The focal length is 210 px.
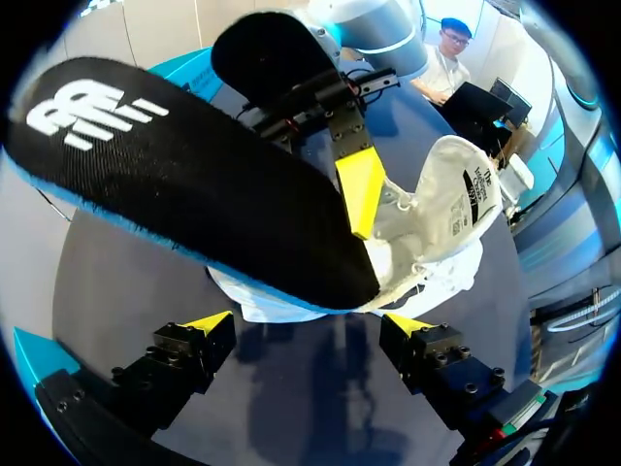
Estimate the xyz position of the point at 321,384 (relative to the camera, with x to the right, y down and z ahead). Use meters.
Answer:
(0.013, 0.146, 0.166)

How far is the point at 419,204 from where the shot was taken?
0.140 meters

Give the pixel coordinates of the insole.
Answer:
(195, 185)

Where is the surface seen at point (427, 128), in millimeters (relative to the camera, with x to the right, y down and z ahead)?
(282, -259, 379)

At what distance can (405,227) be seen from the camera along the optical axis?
0.160m

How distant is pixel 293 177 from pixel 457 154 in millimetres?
105

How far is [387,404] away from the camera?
0.503 feet

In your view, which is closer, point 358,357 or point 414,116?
point 358,357

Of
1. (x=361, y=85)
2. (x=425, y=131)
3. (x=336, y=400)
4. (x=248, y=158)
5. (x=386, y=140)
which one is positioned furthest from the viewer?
(x=425, y=131)

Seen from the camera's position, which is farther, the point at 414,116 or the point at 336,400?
the point at 414,116

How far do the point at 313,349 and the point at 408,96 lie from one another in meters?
0.681

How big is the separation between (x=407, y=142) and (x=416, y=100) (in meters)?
0.294

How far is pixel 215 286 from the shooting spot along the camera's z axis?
206 millimetres

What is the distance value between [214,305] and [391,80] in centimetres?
25.4

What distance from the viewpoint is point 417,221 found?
0.148 metres

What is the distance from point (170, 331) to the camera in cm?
6.5

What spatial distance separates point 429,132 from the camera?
37.2 centimetres

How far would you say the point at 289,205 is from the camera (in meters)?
0.072
